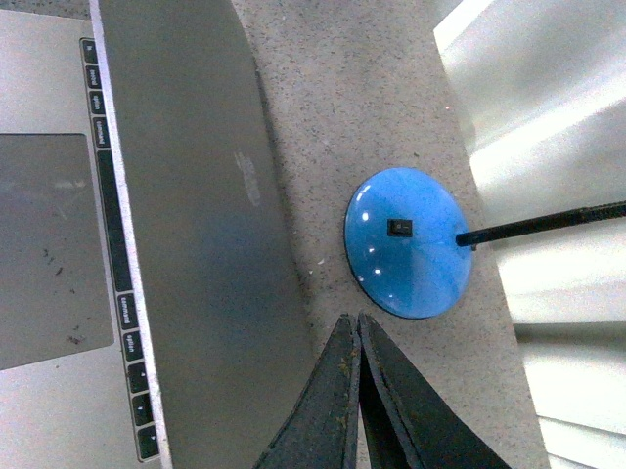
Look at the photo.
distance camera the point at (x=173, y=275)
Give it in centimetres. 9.7 centimeters.
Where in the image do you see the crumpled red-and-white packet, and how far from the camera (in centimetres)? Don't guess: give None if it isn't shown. None
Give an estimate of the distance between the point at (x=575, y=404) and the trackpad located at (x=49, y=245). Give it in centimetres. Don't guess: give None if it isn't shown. 44.5 centimeters.
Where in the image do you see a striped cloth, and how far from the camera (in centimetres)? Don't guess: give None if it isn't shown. None
